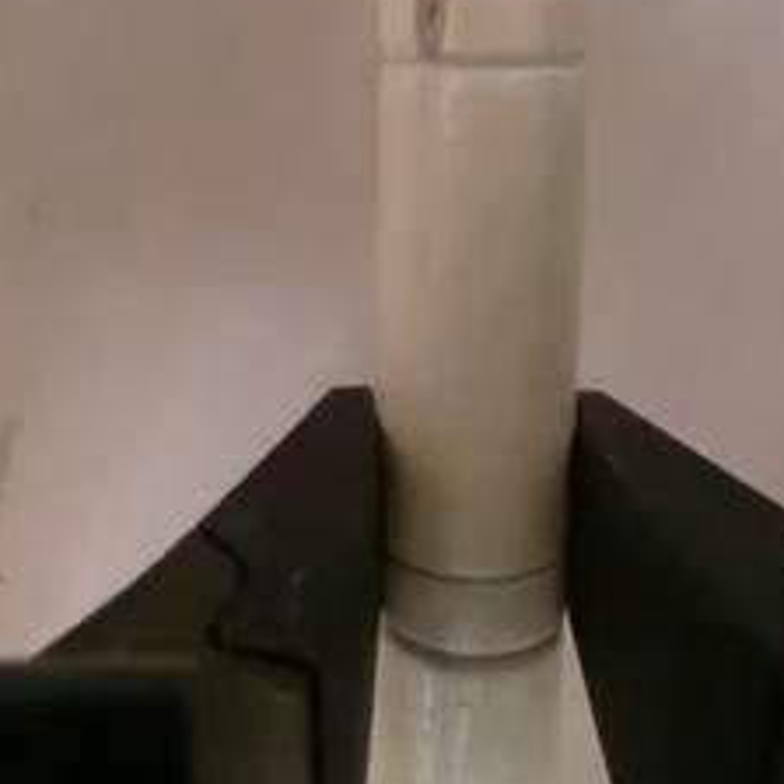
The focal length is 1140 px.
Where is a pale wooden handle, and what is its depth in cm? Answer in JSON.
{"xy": [481, 82], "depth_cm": 8.6}
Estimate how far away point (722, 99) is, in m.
0.138
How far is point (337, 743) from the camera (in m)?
0.074
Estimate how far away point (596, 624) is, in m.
0.089
